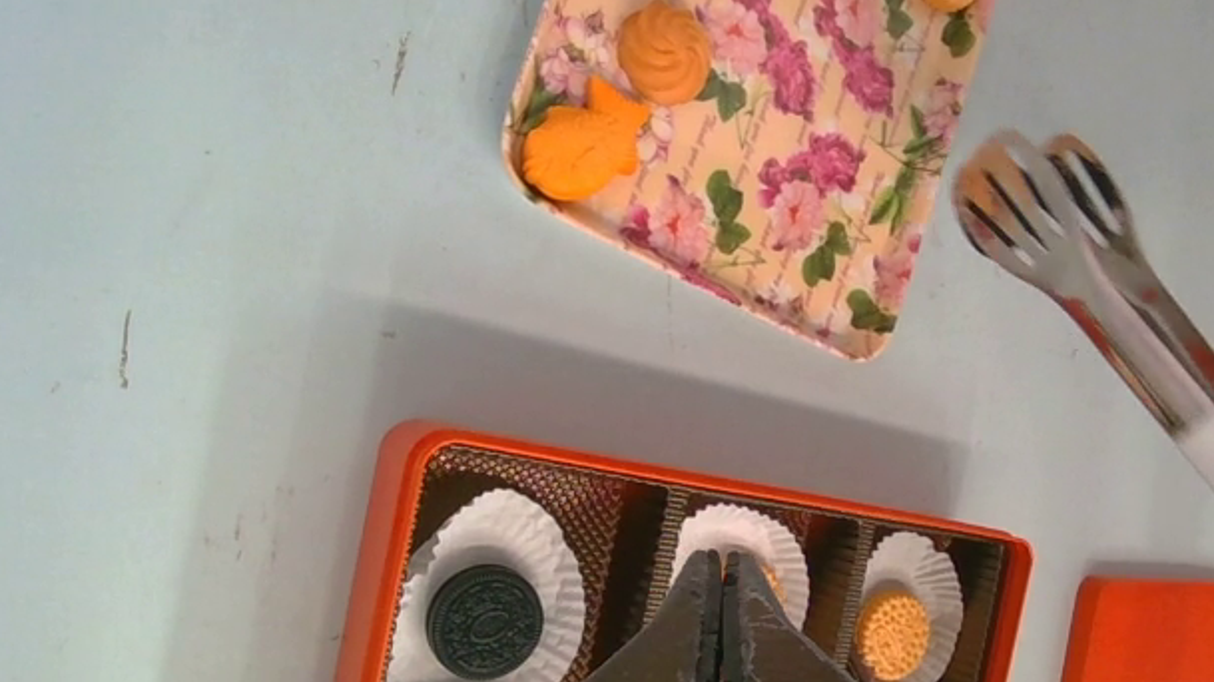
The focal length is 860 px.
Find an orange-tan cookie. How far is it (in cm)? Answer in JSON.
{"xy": [666, 42], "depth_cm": 35.6}
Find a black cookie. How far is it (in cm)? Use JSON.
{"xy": [483, 607], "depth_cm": 34.2}
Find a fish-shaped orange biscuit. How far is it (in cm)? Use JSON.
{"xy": [577, 148], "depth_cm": 33.6}
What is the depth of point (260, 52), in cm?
29.3
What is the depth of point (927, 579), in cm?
47.6
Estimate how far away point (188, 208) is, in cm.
28.7
